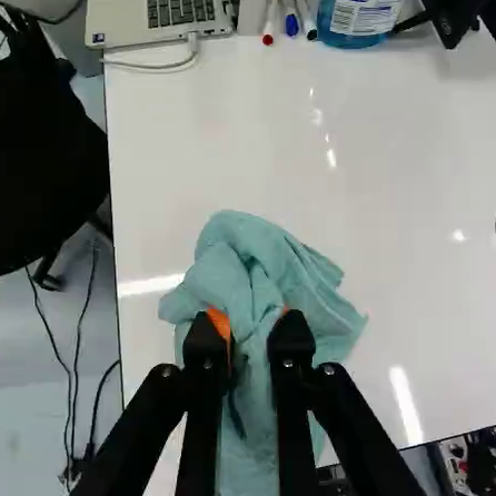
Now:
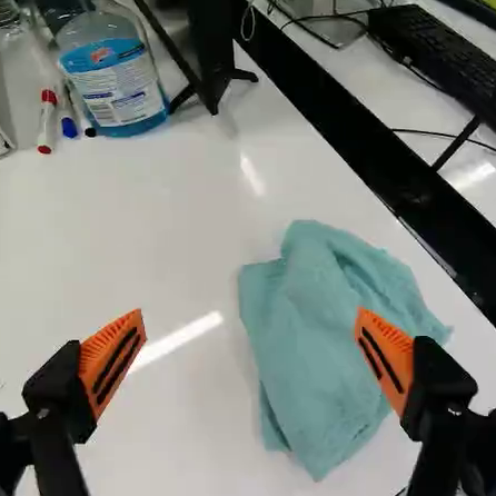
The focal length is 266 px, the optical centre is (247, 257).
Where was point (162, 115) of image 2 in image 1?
[383, 36]
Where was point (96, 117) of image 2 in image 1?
[333, 19]
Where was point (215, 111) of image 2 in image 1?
[451, 47]
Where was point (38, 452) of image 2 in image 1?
on the gripper
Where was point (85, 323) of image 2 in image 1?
[292, 203]
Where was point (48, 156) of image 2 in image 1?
[269, 48]
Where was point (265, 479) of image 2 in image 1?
[426, 368]
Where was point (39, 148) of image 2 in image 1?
[264, 37]
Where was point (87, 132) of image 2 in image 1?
[309, 34]
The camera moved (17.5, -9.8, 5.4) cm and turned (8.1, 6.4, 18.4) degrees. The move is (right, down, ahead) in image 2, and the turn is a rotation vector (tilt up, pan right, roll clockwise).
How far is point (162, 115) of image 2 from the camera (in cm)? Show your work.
Same point in image 1: (383, 36)
Lens distortion: small
With the camera's turn undone = (383, 36) rotated by (-8.1, -6.4, -18.4) degrees = (277, 77)
Disparity in x = 277 - 162 = 115 px
Pixels from centre = 277 - 247 = 30 px
Depth = (focal length · move right - pixels from centre · move ahead) / disparity = (266 · 17.5 - 30 · 5.4) / 115 = (4655 - 162) / 115 = 4493 / 115 = 39.1 cm
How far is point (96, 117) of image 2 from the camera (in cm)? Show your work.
Same point in image 1: (333, 19)
Lens distortion: small
With the camera's turn undone = (333, 19) rotated by (-8.1, -6.4, -18.4) degrees = (231, 73)
Disparity in x = 231 - 96 = 135 px
Pixels from centre = 231 - 247 = -16 px
Depth = (focal length · move right - pixels from centre · move ahead) / disparity = (266 · 17.5 - (-16) · 5.4) / 135 = (4655 - (-86.4)) / 135 = 4741.4 / 135 = 35.1 cm
